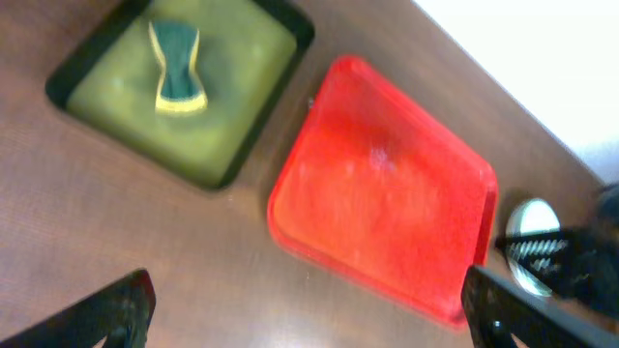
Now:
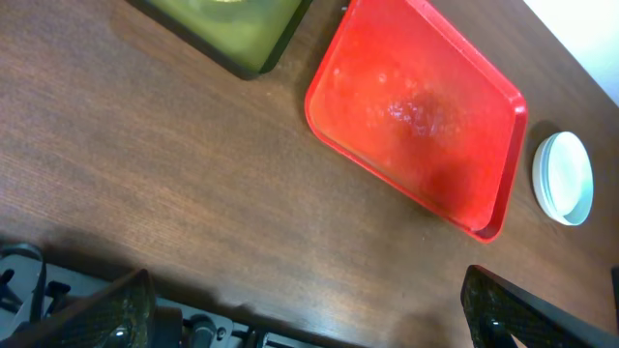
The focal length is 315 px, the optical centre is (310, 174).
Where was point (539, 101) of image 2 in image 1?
[508, 170]
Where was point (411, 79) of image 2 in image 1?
[379, 166]
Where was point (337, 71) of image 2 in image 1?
[302, 168]
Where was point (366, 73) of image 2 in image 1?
[332, 166]
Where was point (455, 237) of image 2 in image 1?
[427, 323]
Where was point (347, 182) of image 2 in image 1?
[313, 281]
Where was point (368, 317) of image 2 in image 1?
out of view
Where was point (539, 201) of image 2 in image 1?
[512, 273]
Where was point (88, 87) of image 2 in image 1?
[33, 216]
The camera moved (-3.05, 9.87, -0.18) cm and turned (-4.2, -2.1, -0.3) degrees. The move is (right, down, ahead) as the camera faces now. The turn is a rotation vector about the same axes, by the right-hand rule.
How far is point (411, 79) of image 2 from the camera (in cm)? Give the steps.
In image 1: (379, 166)
Lens distortion: small
With the camera's turn undone = (379, 166) rotated by (4.2, 2.1, 0.3) degrees = (392, 143)
Disparity in y = 143 - 79 = 64 px
Pixels from centre = 143 - 174 = -31 px
Depth = (focal length * move down - pixels from centre * move ahead) / disparity = (315 * 9.87 - (-31) * (-0.18)) / 64 = (3109.05 - 5.58) / 64 = 3103.47 / 64 = 48.5 cm
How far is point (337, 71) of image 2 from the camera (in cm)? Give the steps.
In image 1: (302, 168)
Lens distortion: small
With the camera's turn undone = (302, 168) rotated by (4.2, 2.1, 0.3) degrees = (314, 145)
Disparity in y = 145 - 71 = 74 px
Pixels from centre = 145 - 174 = -29 px
Depth = (focal length * move down - pixels from centre * move ahead) / disparity = (315 * 9.87 - (-29) * (-0.18)) / 74 = (3109.05 - 5.22) / 74 = 3103.83 / 74 = 41.9 cm
